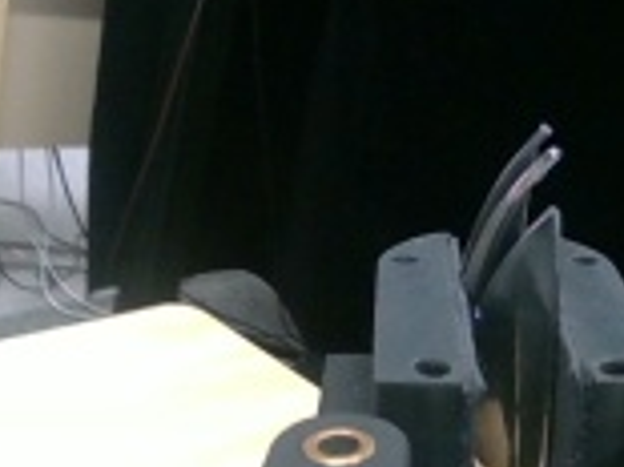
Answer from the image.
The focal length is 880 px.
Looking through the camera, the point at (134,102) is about 5.0 feet away.
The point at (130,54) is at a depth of 4.8 feet.
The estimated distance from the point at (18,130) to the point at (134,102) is 1.0 feet.
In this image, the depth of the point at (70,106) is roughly 5.7 feet.
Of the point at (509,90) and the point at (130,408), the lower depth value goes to the point at (130,408).
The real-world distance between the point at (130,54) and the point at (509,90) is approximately 2.1 feet.
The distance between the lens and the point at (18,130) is 5.5 feet.
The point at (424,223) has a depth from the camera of 4.5 feet.
